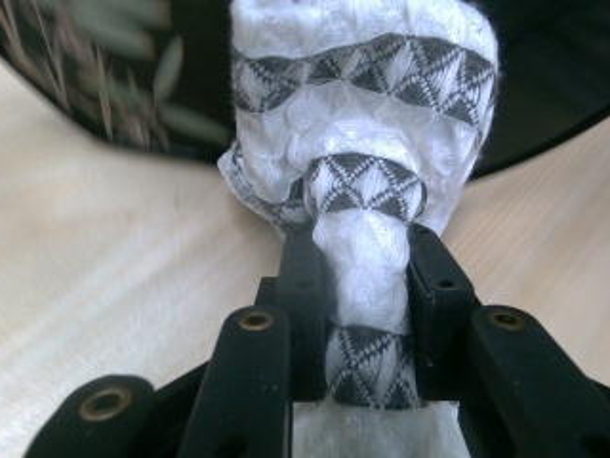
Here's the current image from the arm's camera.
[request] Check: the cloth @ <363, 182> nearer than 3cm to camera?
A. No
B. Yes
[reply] A. No
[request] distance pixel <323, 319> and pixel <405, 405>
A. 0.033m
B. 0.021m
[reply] B. 0.021m
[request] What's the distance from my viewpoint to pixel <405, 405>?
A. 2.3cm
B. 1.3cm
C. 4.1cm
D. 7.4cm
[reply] D. 7.4cm
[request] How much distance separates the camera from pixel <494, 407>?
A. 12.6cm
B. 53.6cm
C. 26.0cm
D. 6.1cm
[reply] D. 6.1cm
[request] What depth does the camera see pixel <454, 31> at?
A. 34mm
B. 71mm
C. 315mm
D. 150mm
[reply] B. 71mm
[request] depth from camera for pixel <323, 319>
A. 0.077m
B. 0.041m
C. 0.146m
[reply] A. 0.077m
